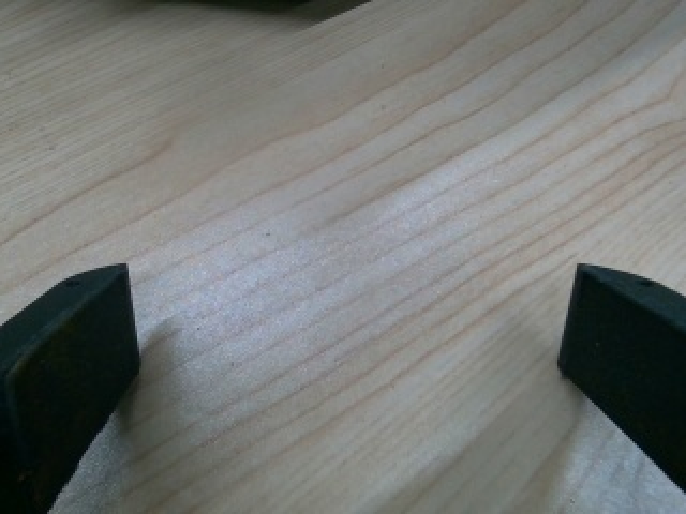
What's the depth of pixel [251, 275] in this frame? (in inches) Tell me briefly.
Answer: Pixel [251, 275] is at a depth of 4.8in.
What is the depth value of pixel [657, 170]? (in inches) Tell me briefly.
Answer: Pixel [657, 170] appears at a camera distance of 5.9in.
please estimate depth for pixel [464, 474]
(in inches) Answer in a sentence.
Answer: As far as I can tell, pixel [464, 474] is 4.1in from the camera.
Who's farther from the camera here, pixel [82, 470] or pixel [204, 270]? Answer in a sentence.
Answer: Checking pixel [82, 470] against pixel [204, 270], the farther from the camera turns out to be pixel [204, 270].
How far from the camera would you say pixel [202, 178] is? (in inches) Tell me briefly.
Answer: The camera depth at pixel [202, 178] is 5.3in.
